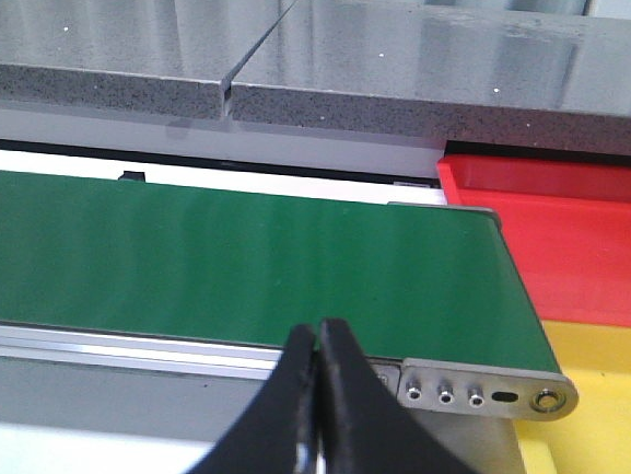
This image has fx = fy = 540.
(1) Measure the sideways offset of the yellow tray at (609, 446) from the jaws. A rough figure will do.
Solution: right 0.16 m
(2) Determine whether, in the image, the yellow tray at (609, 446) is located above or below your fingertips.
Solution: below
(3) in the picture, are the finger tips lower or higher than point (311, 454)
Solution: higher
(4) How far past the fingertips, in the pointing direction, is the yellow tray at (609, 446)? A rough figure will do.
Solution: ~0.14 m
